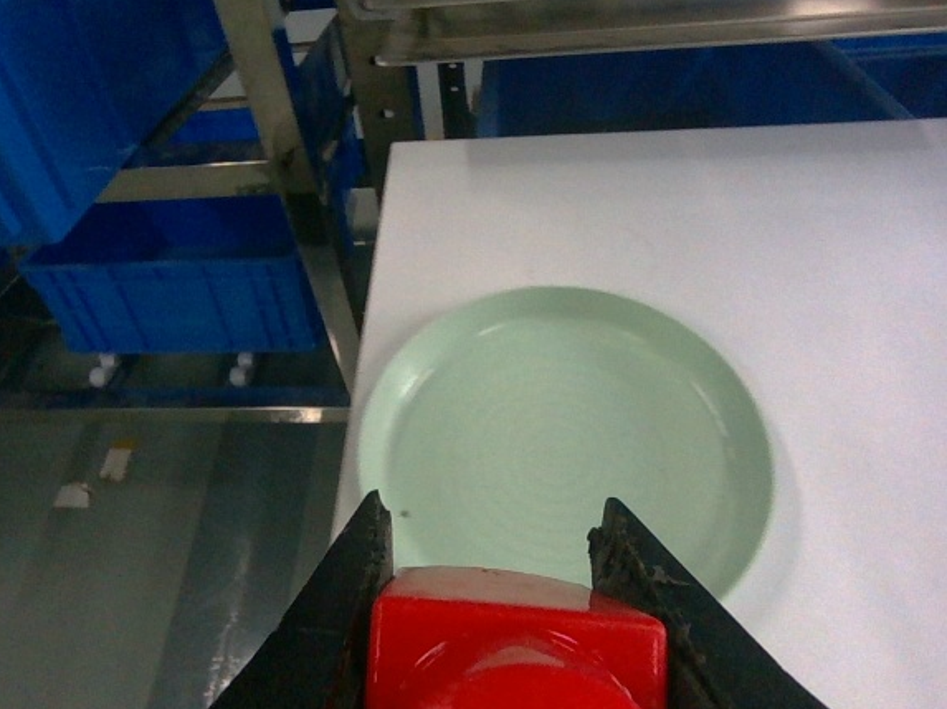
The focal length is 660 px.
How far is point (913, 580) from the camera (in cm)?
26.3
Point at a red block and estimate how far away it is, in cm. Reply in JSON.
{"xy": [516, 675], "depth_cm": 6.0}
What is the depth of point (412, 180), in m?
0.45
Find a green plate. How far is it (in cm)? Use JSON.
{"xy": [567, 435], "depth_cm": 31.2}
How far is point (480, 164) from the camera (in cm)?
45.2
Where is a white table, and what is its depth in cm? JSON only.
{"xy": [848, 253], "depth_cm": 37.2}
